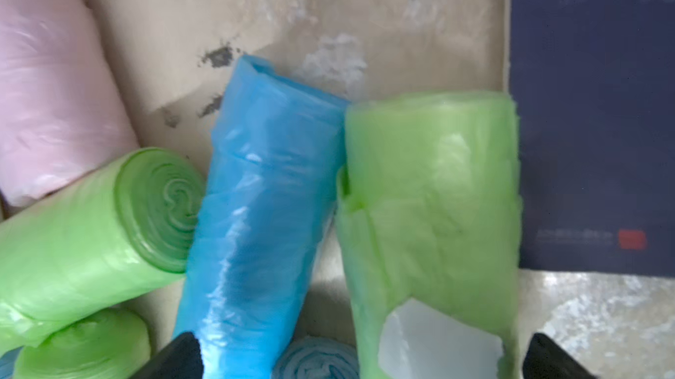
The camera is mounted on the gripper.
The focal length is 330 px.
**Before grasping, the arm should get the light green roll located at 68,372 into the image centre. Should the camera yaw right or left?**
Left.

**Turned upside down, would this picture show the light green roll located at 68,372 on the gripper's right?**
Yes.

